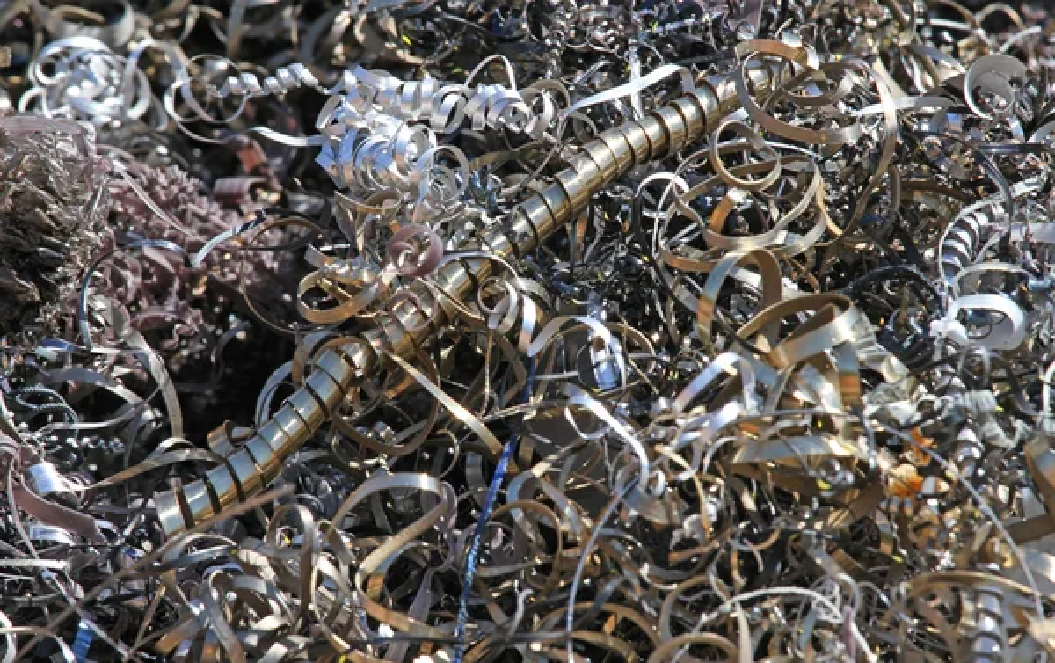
Let's figure out how wide the corkscrew shaped shaving seen at x=456, y=282 is. Reply in plain English.
My estimate is 1.3 centimeters.
Do you know how wide the silver metal curl seen at x=268, y=85 is? Reply in plain English.
My estimate is 0.7 centimeters.
how big is the corkscrew shaped shaving seen at x=456, y=282 lengthwise
Reply in plain English.
Around 23.9 centimeters, longest side.
What's the z-distance of the corkscrew shaped shaving seen at x=456, y=282 from the camera? Reply in plain English.
Its depth is about 60.3 centimeters.
